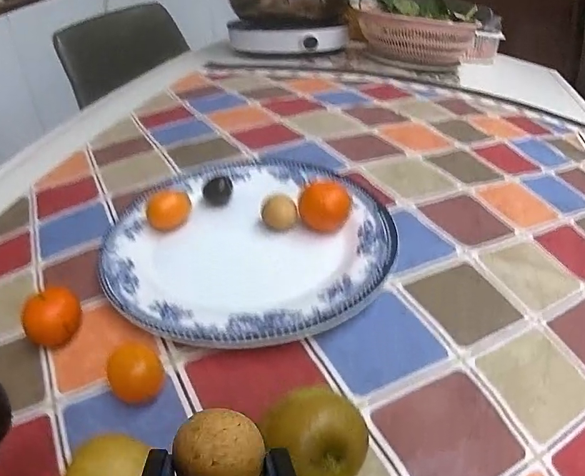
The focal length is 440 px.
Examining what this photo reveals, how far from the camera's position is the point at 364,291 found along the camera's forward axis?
10.44 inches

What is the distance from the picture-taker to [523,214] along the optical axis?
371 millimetres

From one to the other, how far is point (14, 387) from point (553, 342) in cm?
35.0

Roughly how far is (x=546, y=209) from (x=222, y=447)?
0.40 metres

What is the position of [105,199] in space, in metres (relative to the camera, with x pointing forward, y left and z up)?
(0.397, 0.176, 0.042)

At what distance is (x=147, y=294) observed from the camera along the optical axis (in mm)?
272

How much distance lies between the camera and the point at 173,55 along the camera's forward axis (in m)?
1.02

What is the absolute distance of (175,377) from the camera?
23.0cm

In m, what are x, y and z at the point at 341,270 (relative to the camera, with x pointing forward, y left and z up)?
(0.293, -0.032, -0.021)

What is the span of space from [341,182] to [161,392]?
231 millimetres

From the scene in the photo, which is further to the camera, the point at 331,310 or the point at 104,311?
the point at 104,311

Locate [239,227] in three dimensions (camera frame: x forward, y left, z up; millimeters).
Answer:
(341, 40, 8)

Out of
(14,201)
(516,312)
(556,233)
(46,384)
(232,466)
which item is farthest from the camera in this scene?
(14,201)

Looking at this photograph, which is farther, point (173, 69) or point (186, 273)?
point (173, 69)

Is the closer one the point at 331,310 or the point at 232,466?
the point at 232,466

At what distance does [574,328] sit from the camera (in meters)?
0.26

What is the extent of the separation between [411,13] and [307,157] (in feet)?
1.87

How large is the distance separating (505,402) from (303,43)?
71.7 centimetres

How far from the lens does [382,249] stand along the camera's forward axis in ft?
0.98

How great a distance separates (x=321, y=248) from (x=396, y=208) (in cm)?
9.1

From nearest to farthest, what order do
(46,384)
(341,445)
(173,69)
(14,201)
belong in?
(341,445)
(46,384)
(14,201)
(173,69)

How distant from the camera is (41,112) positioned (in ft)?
3.58

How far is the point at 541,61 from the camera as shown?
77.39 inches
